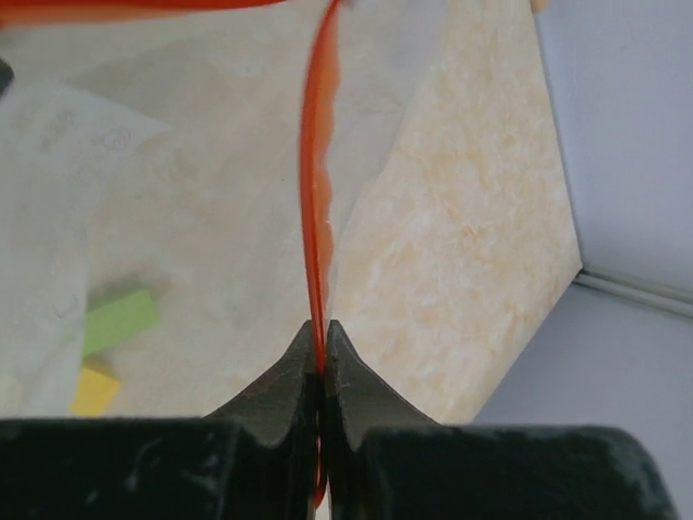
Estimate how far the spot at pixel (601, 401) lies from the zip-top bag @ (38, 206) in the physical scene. 63.9 cm.
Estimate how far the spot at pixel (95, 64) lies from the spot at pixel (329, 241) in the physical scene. 19.5 cm.
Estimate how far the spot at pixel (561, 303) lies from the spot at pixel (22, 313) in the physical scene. 69.3 cm.
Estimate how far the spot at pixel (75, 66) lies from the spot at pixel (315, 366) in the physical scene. 22.2 cm.
